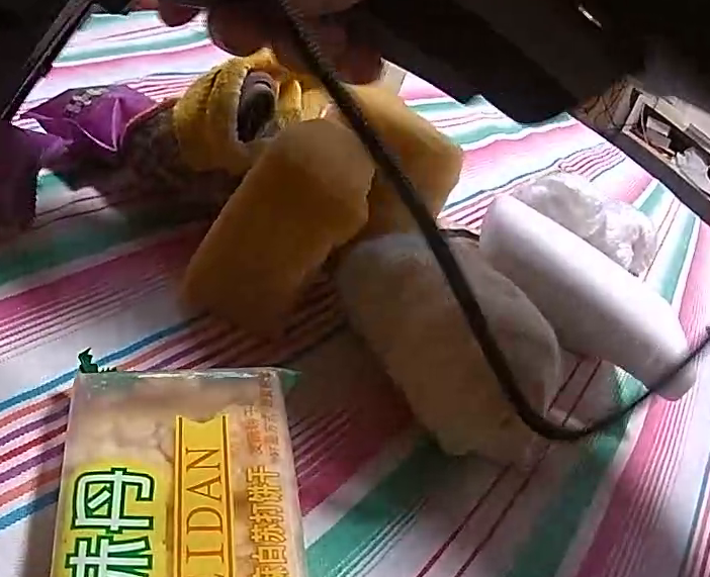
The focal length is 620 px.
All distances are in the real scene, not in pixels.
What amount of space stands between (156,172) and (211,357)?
0.298 ft

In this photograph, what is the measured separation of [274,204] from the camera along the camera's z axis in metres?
0.180

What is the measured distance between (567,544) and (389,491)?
2.47 inches

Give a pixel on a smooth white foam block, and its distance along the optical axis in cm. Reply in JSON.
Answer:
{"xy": [586, 289], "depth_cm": 23.0}

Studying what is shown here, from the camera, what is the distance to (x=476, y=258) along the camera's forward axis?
8.20 inches

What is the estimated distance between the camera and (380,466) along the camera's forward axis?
0.169 metres

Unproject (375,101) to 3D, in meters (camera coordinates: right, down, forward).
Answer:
(0.011, -0.074, 0.241)

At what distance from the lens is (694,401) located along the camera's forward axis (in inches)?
11.19

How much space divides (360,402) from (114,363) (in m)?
0.074

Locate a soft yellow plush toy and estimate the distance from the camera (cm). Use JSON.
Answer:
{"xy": [323, 188], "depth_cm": 17.7}

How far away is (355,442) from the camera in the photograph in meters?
0.173

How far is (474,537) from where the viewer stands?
0.530 ft

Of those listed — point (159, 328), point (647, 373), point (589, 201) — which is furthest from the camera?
point (589, 201)

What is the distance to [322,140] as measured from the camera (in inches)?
7.48

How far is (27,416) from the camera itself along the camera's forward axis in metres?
0.137

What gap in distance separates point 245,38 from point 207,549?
128 millimetres

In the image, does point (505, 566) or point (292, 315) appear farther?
point (292, 315)

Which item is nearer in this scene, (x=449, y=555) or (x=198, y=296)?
(x=449, y=555)

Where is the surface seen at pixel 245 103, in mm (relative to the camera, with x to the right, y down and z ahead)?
(-37, -70, 224)
